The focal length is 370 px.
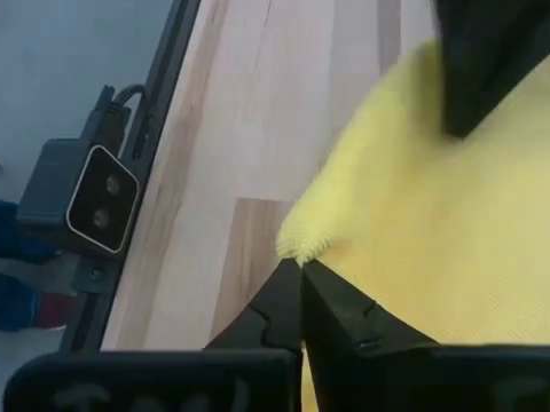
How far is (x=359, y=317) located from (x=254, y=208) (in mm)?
136

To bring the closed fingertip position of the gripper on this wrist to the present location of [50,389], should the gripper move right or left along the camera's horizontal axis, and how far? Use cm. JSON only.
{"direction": "left", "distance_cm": 2.7}

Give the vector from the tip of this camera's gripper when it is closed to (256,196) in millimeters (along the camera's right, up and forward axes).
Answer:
(-17, 24, 95)

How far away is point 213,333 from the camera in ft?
0.582

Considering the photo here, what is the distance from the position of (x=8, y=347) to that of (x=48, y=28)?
1267mm

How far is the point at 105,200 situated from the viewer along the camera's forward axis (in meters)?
0.173

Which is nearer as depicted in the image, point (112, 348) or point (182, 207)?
point (112, 348)

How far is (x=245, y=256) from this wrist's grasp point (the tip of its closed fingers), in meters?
0.085

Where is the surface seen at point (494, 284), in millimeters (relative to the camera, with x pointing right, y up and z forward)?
(106, -38, 182)

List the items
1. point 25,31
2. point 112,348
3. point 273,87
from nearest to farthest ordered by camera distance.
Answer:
point 112,348 < point 273,87 < point 25,31

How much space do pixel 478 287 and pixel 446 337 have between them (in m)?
0.030

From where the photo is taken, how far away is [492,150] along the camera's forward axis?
20.5 centimetres

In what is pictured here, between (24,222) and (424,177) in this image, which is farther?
(424,177)

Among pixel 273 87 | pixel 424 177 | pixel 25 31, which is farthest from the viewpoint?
pixel 25 31

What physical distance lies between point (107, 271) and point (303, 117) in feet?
0.459

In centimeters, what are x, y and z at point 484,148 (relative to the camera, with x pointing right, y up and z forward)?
(11.4, 3.2, 20.6)

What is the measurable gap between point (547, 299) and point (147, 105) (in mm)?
242

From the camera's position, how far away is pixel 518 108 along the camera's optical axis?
0.207 meters

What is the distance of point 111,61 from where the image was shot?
1377 mm

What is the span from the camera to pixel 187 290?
0.612 ft

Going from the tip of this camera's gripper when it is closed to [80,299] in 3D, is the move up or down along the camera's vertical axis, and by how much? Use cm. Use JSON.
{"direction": "down", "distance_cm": 3.0}

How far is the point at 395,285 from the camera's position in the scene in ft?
0.595

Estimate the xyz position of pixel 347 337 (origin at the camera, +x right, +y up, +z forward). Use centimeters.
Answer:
(1.2, -2.2, 6.3)

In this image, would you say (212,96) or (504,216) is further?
(212,96)

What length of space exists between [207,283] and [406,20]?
20.9 cm

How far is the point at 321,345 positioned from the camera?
7.9 cm

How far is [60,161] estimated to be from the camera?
0.529ft
